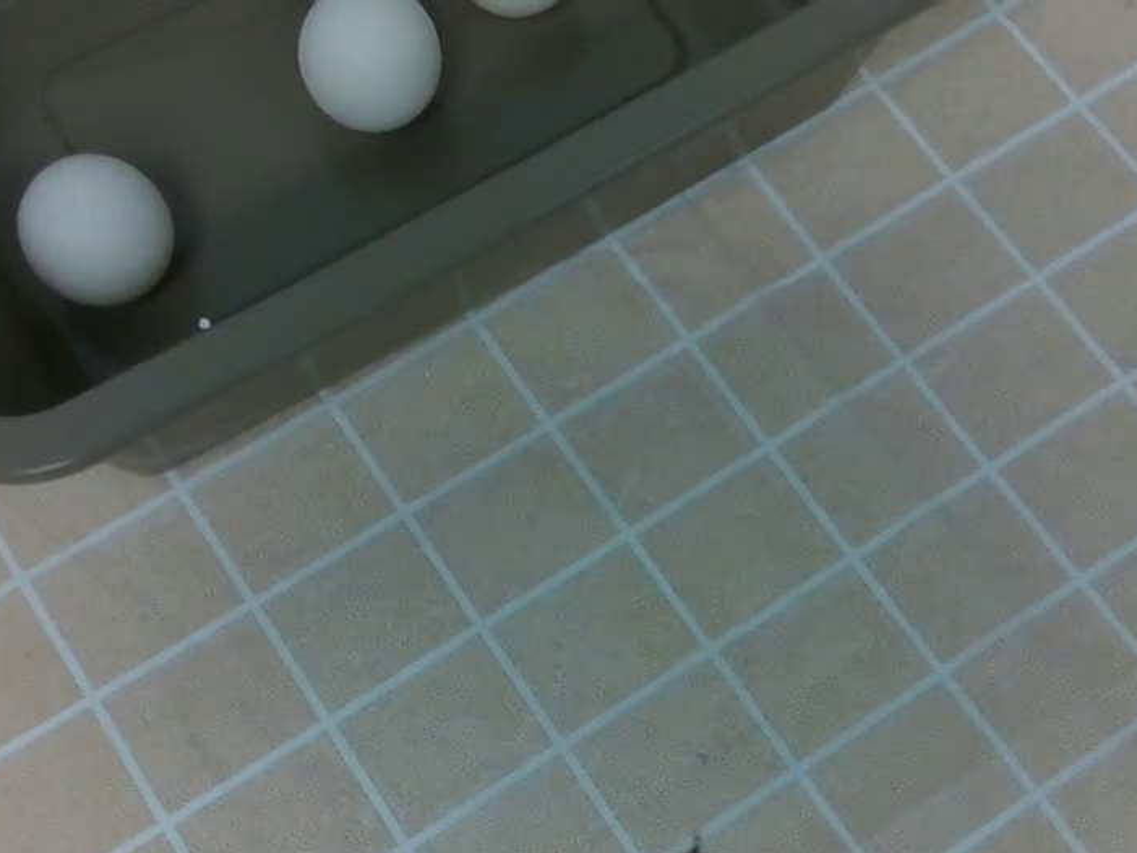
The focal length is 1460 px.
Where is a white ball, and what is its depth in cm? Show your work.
Position in the image: (93, 213)
Edge pixels: (18, 230), (172, 230)
Span in the image = 172 - 18 = 154 px
Real span ≈ 4.0 cm
Depth = focal length × real span / span in the image = 1460 × 4.0 / 154 = 37.9 cm
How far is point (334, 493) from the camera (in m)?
0.41
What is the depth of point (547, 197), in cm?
33.5
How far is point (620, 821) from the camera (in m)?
0.38
